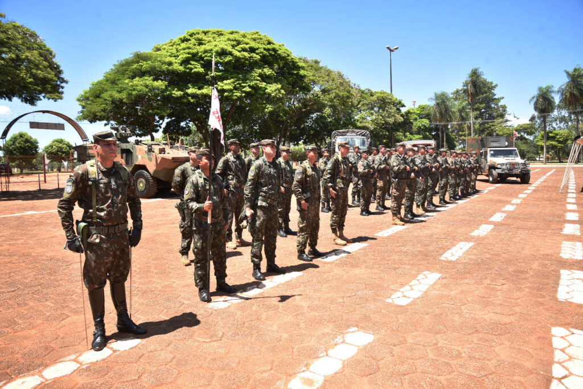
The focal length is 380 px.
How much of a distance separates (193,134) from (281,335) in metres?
56.9

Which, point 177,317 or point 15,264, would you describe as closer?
point 177,317

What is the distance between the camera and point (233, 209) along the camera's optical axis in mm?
7223

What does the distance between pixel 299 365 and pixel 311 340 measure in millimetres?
451

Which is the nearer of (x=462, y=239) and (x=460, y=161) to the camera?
(x=462, y=239)

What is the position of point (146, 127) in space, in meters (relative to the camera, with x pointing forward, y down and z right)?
(25.55, -4.55, -9.85)

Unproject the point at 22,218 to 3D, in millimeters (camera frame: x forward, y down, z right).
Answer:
(10883, 684, -7789)

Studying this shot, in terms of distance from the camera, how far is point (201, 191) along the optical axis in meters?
4.74

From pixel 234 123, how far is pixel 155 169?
14161 millimetres

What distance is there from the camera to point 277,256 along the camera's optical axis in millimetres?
6773

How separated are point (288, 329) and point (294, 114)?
3087cm

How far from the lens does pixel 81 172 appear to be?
11.4 ft

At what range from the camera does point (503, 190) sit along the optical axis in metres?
17.5

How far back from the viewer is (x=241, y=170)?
731cm

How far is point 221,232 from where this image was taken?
4.75m

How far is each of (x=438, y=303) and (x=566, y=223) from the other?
6.90 metres

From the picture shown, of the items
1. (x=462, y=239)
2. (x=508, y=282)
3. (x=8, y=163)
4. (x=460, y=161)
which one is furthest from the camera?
(x=8, y=163)

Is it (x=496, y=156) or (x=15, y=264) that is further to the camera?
(x=496, y=156)

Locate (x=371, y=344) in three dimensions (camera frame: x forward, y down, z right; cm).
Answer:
(355, 142, 75)

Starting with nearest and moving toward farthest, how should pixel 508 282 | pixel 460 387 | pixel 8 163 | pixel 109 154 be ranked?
1. pixel 460 387
2. pixel 109 154
3. pixel 508 282
4. pixel 8 163

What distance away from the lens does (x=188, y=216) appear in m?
6.06

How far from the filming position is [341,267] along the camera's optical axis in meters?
6.02

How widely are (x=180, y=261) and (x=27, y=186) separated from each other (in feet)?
69.8
